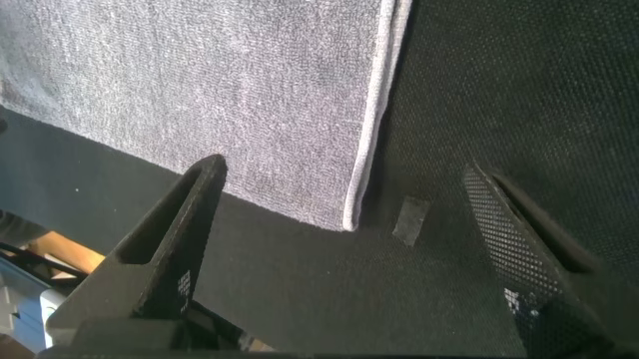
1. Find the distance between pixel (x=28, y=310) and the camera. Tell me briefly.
Pixel (x=28, y=310) lies at roughly 46.7 centimeters from the camera.
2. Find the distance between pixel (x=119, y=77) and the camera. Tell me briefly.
Pixel (x=119, y=77) lies at roughly 22.9 centimeters from the camera.
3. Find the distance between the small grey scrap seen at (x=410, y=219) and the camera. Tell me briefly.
The small grey scrap seen at (x=410, y=219) lies at roughly 18.8 centimeters from the camera.
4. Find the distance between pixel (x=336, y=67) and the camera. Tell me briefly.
Pixel (x=336, y=67) lies at roughly 16.5 centimeters from the camera.
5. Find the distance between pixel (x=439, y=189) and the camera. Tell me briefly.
Pixel (x=439, y=189) lies at roughly 17.4 centimeters from the camera.
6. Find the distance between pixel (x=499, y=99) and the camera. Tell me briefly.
Pixel (x=499, y=99) lies at roughly 14.7 centimeters from the camera.
